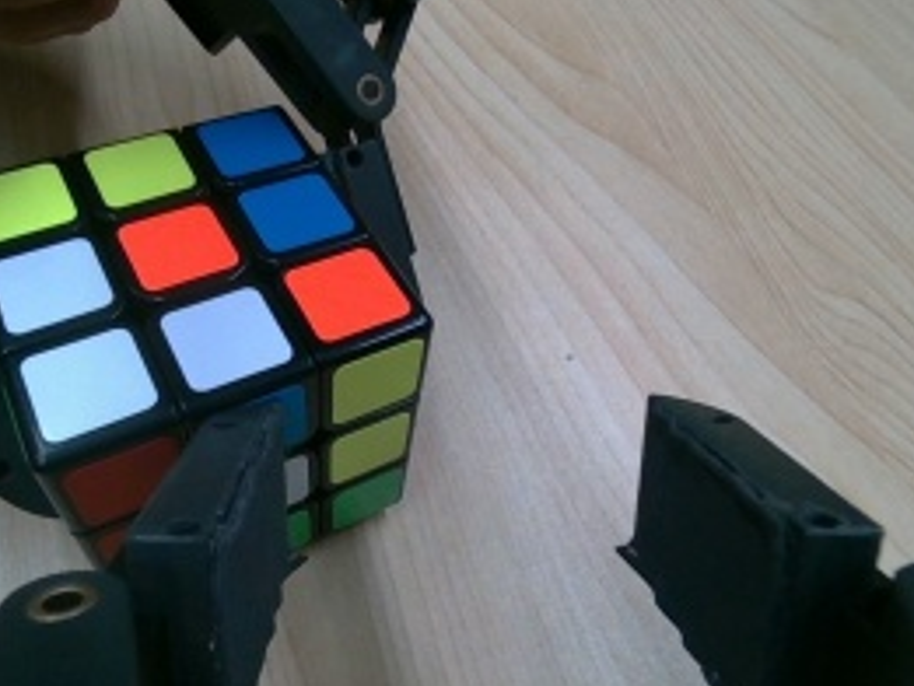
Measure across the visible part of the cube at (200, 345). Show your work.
Physical size ≈ 4.8 cm
Endpoints: (4, 396), (415, 291)
Size in pixels = √((415 - 4)² + (396 - 291)²) = 424 px
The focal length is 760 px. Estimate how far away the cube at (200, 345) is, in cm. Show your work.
Distance = focal length × physical size / size in pixels = 760 × 4.8 / 424 = 8.6 cm
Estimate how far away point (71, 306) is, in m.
0.088
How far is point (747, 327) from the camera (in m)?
0.193
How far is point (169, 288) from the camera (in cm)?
9.1
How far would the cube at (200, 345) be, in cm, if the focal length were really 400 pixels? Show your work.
Distance = focal length × physical size / size in pixels = 400 × 4.8 / 424 = 4.5 cm
